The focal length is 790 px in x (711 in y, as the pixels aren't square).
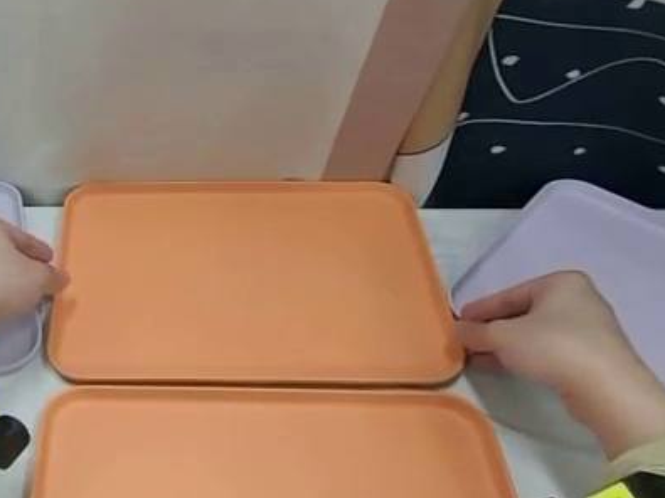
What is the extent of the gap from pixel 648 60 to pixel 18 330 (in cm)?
52.7

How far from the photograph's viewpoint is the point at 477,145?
0.73 m

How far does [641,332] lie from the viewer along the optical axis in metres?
0.60

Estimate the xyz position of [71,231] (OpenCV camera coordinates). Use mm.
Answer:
(-218, -15, 645)

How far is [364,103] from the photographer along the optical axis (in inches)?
25.58

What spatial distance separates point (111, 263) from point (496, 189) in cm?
36.0

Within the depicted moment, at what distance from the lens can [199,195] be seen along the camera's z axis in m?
0.69

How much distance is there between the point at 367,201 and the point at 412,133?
8.5 cm

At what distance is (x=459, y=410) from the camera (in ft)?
1.94

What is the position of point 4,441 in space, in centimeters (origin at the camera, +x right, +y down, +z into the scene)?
(-18.9, 12.7, 44.7)

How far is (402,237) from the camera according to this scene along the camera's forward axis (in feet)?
2.28

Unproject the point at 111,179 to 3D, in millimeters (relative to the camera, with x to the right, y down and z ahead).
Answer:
(-191, -67, 673)

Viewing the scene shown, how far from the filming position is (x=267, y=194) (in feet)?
2.30

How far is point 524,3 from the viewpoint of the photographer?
61.2 cm

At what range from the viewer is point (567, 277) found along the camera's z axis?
56.9cm
